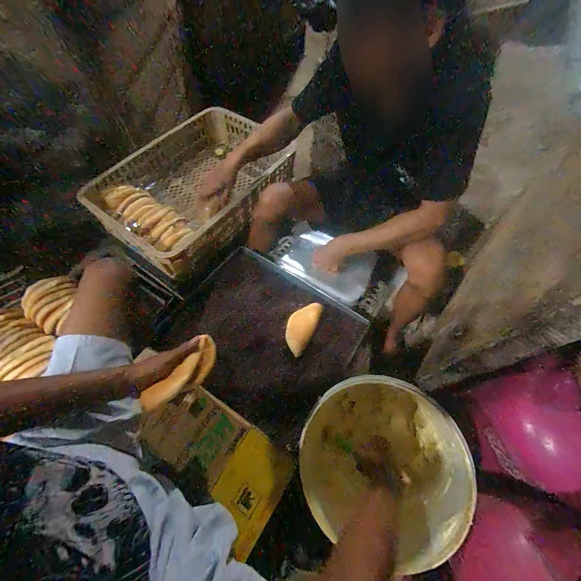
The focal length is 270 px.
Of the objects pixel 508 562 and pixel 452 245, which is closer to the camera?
pixel 508 562

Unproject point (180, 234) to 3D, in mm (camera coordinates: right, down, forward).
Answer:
(-335, -169, 837)

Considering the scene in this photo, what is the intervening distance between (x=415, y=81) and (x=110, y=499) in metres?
1.27

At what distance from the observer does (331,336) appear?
73.8 centimetres

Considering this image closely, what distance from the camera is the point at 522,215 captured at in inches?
44.59

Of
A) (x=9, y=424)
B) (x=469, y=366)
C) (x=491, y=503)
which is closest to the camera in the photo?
(x=9, y=424)

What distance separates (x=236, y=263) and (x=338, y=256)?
0.33m

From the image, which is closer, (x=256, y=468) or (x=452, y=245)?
(x=256, y=468)

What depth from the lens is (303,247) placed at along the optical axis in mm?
832

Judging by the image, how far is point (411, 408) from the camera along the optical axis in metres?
0.78

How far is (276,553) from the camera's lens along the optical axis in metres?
0.50

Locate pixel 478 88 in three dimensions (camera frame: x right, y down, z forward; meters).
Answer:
(0.709, -0.762, 1.035)

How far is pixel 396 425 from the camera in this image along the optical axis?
0.83m

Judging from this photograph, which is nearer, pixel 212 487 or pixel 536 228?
pixel 212 487

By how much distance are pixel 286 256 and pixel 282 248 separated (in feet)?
0.43

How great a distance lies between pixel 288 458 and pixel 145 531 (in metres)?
0.31

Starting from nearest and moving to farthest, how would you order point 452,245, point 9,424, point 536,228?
point 9,424
point 452,245
point 536,228

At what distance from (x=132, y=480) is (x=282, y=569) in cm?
31.8

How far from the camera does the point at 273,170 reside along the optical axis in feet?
2.96

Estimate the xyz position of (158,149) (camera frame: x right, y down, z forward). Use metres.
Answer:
(-0.420, -0.447, 0.872)

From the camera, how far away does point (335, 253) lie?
787 millimetres

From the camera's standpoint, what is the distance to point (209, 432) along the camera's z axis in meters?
0.60

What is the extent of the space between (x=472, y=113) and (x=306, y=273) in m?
0.97
